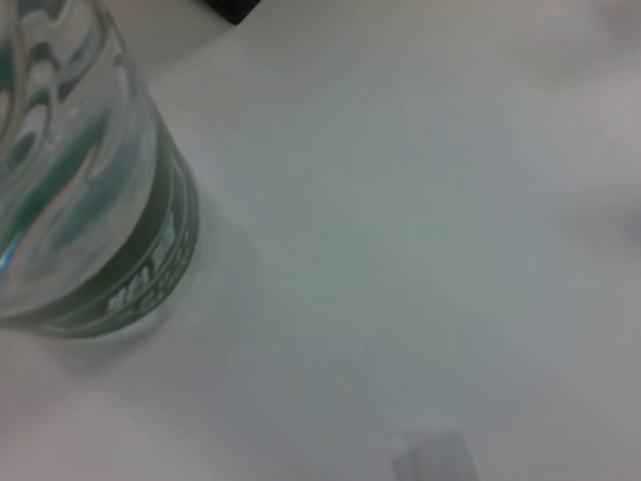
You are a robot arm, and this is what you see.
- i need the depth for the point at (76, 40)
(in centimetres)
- 9.6 centimetres from the camera.
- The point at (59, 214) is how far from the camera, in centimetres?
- Close to 10.7 centimetres.
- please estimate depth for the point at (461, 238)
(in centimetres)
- I'd say 20.5 centimetres.
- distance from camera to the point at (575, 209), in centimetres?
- About 20.7 centimetres.
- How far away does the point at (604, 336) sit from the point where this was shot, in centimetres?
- It's roughly 20.0 centimetres from the lens.
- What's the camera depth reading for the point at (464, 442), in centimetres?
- Roughly 19.3 centimetres.
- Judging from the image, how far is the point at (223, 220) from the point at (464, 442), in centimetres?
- approx 9.4 centimetres
